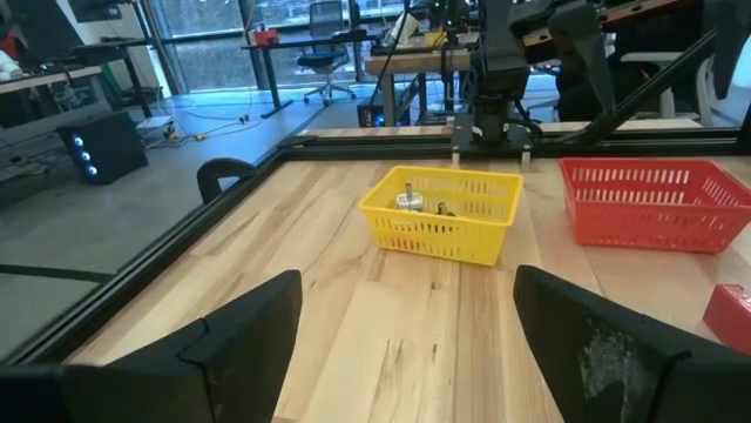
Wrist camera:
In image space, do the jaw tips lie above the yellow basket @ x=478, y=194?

no

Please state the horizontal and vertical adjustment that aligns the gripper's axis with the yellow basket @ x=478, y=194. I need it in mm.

106 millimeters to the right; 74 millimeters down

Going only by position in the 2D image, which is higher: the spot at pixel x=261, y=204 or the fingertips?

the spot at pixel x=261, y=204

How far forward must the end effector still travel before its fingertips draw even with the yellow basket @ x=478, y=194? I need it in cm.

approx. 33.2 centimeters

